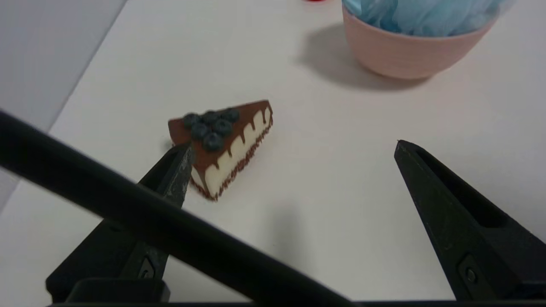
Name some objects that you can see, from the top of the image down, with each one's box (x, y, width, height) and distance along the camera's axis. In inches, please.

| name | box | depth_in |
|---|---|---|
| pink bowl | [343, 6, 152, 73] | 10.5 |
| chocolate cake slice | [168, 100, 105, 101] | 8.7 |

